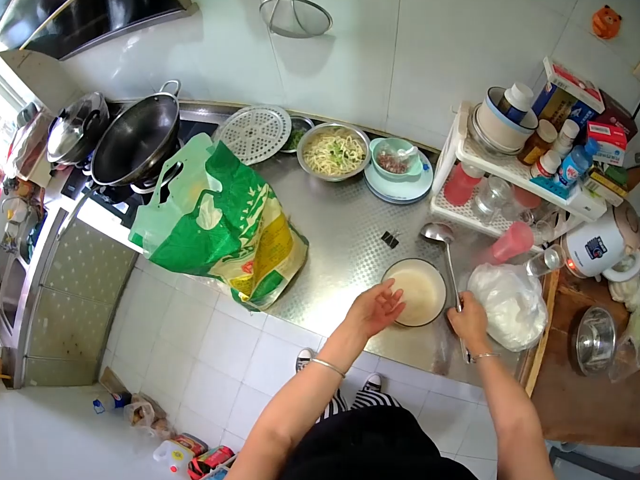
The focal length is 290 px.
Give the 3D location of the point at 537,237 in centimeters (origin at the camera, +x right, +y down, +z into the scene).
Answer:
(61.9, -2.0, 65.7)

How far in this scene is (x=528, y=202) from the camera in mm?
589

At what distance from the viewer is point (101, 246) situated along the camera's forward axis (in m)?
1.172

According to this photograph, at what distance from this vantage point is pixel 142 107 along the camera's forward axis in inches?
30.06

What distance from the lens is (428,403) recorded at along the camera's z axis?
3.895ft

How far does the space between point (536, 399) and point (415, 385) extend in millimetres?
803

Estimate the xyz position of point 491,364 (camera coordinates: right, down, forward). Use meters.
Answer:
(0.305, 0.218, 0.416)

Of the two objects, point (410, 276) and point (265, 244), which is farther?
point (410, 276)

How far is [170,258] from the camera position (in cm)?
31.8

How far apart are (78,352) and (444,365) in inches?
70.42

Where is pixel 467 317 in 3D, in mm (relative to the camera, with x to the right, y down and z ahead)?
(302, 156, 525)

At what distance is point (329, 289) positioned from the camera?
123.2 centimetres

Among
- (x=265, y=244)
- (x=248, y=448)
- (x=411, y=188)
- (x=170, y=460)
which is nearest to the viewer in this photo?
(x=248, y=448)

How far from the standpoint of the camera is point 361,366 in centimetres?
129.5

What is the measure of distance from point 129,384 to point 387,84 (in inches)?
75.57

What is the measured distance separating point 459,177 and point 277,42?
56.1 centimetres

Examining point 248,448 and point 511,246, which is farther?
point 511,246

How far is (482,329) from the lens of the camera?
1.655 ft

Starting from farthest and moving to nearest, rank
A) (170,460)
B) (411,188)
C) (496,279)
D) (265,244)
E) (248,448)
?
(170,460), (411,188), (496,279), (265,244), (248,448)

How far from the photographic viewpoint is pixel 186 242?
1.060ft

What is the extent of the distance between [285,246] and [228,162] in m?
0.198

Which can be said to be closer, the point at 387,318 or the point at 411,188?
the point at 387,318

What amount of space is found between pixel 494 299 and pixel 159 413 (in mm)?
1625
